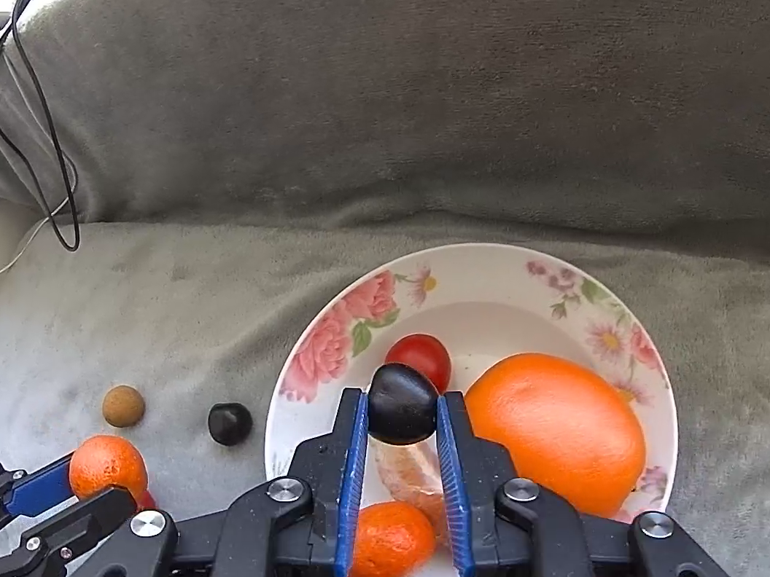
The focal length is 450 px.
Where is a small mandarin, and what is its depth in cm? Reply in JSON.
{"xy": [390, 544], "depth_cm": 14.5}
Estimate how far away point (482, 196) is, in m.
0.245
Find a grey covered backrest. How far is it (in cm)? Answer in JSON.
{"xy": [467, 49], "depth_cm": 15.8}
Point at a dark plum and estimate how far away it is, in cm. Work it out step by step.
Location: (402, 413)
Endpoints: (400, 446), (404, 365)
Size in pixels = sqrt((404 - 400)**2 + (446 - 365)**2) = 81 px
Real size ~ 2.3 cm
Distance from the camera = focal length * real size / size in pixels = 450 * 2.3 / 81 = 12.8 cm
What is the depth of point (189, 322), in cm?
27.0
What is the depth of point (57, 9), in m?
0.149
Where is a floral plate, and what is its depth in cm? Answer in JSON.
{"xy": [554, 282], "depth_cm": 19.7}
